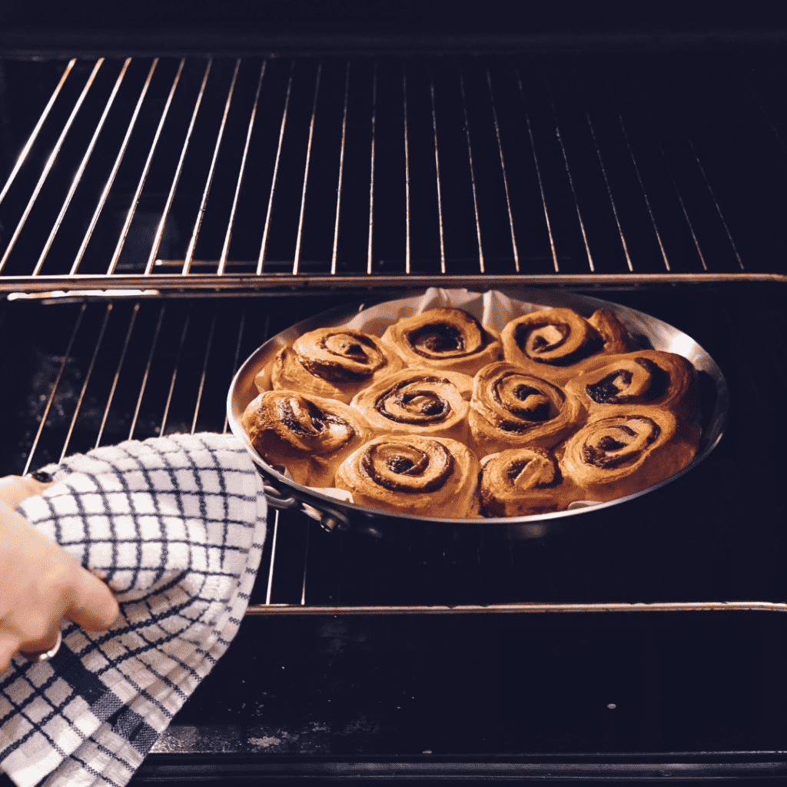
**Is it the spot at (156, 468) or the cinnamon filling swirl seen at (407, 466) that's farther from the camera?**
The cinnamon filling swirl seen at (407, 466)

**Which one is more distant from the lens: the spot at (645, 151) or the swirled pastry seen at (413, 476)?**
The spot at (645, 151)

**In the actual world, the cinnamon filling swirl seen at (407, 466) is how far from the swirled pastry seen at (413, 476)?**
Approx. 10 mm

**Please tell me the depth of the spot at (356, 399) as seen from the camera.**
Approx. 686 mm

